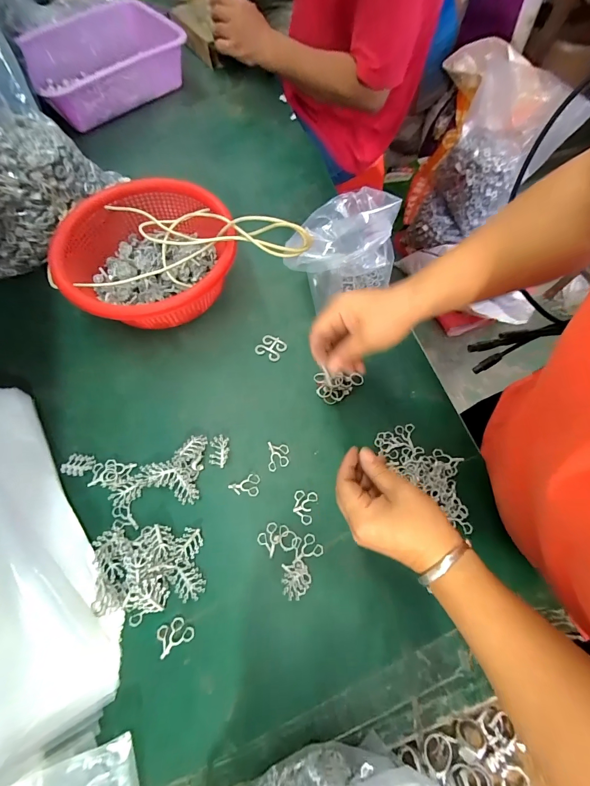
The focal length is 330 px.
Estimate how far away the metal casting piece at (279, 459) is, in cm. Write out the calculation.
Opposite edges: (270, 441), (270, 472)
True span ≈ 3.7 cm
Span in pixels = 472 - 441 = 31 px
Distance from the camera = focal length × true span / span in pixels = 330 × 3.7 / 31 = 39.4 cm
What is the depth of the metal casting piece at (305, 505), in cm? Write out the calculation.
Opposite edges: (303, 490), (303, 525)
True span ≈ 3.9 cm
Span in pixels = 525 - 490 = 35 px
Distance from the camera = focal length × true span / span in pixels = 330 × 3.9 / 35 = 36.8 cm
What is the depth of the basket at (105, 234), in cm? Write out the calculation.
Opposite edges: (47, 254), (236, 254)
True span ≈ 25.8 cm
Span in pixels = 236 - 47 = 189 px
Distance from the camera = focal length × true span / span in pixels = 330 × 25.8 / 189 = 45.0 cm
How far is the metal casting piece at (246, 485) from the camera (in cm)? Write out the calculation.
Opposite edges: (228, 485), (259, 485)
True span ≈ 3.7 cm
Span in pixels = 259 - 228 = 31 px
Distance from the camera = focal length × true span / span in pixels = 330 × 3.7 / 31 = 39.4 cm
